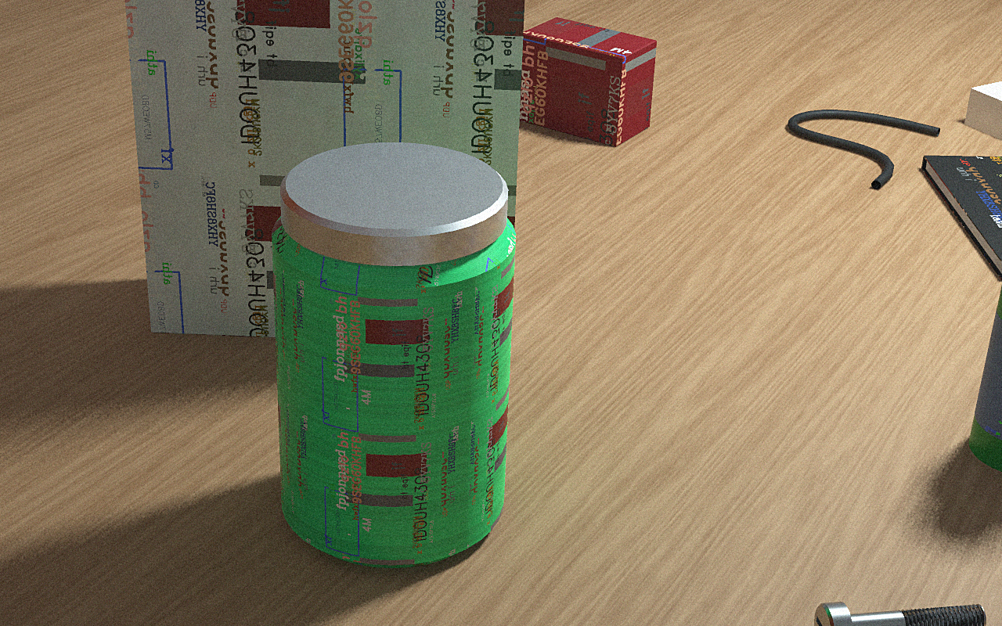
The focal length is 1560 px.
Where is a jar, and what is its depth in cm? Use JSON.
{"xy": [393, 350], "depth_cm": 54.5}
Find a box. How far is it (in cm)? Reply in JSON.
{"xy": [587, 80], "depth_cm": 97.7}
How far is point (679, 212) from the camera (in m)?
0.90
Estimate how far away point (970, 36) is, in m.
1.22
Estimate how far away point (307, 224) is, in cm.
53.9
